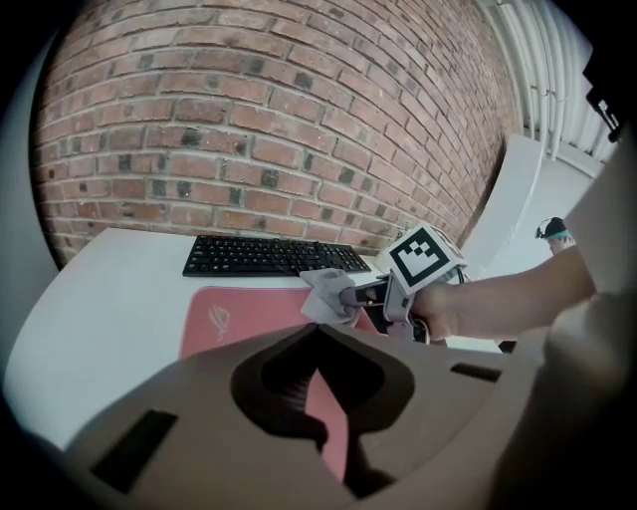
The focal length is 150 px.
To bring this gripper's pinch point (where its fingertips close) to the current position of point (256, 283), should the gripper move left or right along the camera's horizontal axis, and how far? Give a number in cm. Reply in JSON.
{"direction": "left", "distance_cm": 12.1}

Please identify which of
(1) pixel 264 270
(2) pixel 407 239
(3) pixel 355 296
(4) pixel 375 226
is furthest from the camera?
(4) pixel 375 226

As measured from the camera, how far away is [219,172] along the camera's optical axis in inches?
10.67

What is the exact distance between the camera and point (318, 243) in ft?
1.435

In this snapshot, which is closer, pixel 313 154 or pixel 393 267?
pixel 393 267

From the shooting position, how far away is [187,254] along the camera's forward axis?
25.8 centimetres

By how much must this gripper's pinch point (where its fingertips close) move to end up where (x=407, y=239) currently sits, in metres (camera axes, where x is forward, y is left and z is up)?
(0.051, -0.100, 0.068)

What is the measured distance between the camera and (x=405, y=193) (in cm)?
47.9

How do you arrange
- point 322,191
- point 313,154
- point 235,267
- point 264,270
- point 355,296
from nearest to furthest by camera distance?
point 355,296, point 235,267, point 264,270, point 313,154, point 322,191

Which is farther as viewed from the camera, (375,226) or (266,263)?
(375,226)

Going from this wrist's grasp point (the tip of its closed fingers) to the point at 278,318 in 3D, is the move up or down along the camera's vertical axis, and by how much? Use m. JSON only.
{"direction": "down", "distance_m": 0.052}

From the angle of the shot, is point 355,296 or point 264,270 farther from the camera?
point 264,270

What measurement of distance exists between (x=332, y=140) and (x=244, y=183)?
9.18 inches

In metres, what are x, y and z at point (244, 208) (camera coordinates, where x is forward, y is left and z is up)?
(0.337, 0.175, 0.105)

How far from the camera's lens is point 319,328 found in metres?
0.098

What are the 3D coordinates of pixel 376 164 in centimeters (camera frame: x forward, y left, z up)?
(38.3, -17.6, 25.4)

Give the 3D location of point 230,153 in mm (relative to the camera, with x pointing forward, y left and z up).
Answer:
(258, 181, 208)

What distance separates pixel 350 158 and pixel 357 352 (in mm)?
417

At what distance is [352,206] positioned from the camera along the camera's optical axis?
17.31 inches

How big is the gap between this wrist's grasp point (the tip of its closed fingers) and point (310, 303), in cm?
15.7

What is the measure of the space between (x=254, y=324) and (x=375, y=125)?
0.522 meters

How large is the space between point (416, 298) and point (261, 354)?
160 millimetres

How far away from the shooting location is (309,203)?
0.388m

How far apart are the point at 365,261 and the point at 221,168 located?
1.625 ft

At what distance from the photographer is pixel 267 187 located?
0.329m

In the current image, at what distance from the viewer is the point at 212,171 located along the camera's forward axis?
0.264m

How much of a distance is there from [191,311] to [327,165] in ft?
1.339
